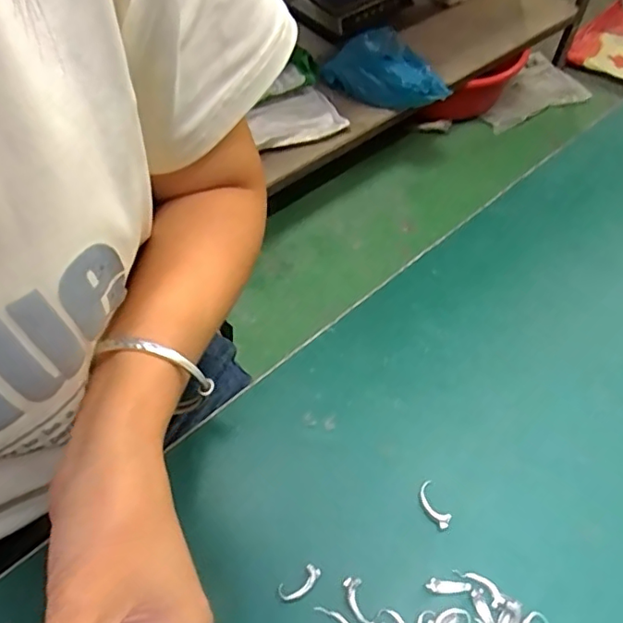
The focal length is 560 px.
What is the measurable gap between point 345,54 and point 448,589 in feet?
4.345

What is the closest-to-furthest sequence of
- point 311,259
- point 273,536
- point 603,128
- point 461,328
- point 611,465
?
point 273,536, point 611,465, point 461,328, point 603,128, point 311,259

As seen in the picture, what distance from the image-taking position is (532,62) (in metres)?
1.767

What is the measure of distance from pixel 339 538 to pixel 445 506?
58mm

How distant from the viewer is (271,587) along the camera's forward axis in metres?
0.268

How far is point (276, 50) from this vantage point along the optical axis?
30.0 cm

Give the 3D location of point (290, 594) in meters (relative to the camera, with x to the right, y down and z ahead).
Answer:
(-0.010, 0.135, 0.267)

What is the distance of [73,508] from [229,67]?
0.217 meters

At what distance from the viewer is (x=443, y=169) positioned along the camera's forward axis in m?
1.535

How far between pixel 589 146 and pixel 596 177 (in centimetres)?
4.0

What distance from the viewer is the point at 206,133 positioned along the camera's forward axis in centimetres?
29.6

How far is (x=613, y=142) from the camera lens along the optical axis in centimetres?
48.1

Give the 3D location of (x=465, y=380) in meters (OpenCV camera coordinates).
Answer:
(0.093, 0.041, 0.337)

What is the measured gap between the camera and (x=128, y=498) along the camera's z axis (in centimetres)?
20.9

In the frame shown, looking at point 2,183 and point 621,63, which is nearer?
point 2,183

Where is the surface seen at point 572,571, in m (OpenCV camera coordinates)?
(0.130, 0.130, 0.280)

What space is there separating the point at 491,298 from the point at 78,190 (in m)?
0.264

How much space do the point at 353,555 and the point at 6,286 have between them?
0.654ft

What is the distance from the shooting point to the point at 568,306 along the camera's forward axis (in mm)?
373

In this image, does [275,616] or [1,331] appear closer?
[1,331]

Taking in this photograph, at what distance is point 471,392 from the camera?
333 millimetres

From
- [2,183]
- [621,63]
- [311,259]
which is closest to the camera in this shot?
[2,183]

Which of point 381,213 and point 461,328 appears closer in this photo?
point 461,328
